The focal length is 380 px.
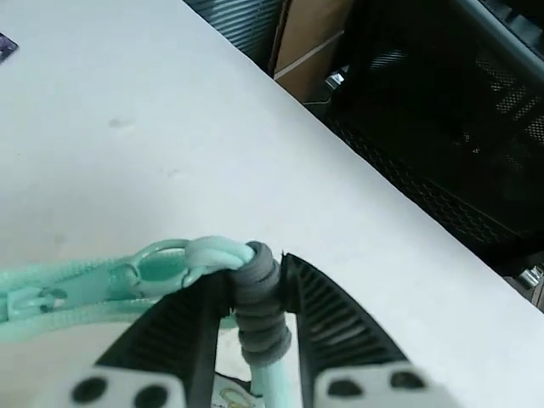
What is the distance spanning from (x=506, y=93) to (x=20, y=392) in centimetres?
49.4

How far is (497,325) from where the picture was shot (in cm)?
40.2

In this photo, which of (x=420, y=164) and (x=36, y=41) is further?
(x=420, y=164)

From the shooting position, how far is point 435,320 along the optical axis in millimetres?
384

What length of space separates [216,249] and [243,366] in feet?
0.740

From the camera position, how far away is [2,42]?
1.320 ft

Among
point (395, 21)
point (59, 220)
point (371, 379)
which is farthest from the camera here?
point (395, 21)

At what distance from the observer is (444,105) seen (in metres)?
0.473

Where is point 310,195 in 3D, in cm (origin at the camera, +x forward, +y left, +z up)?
(42.1, -3.4, 1.0)

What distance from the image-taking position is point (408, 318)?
0.376 metres

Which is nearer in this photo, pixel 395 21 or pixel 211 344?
pixel 211 344

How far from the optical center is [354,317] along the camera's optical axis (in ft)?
0.330

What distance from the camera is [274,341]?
0.131 m

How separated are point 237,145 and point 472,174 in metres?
0.321

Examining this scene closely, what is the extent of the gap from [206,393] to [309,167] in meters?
0.365

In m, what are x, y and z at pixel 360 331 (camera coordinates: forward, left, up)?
(0.095, -0.020, -0.032)

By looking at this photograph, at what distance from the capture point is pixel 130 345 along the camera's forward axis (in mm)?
90

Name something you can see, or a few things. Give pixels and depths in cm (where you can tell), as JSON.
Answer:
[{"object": "mint pull cord", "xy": [213, 252]}, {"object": "grey ribbed sleeve", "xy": [259, 310], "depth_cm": 12.6}]
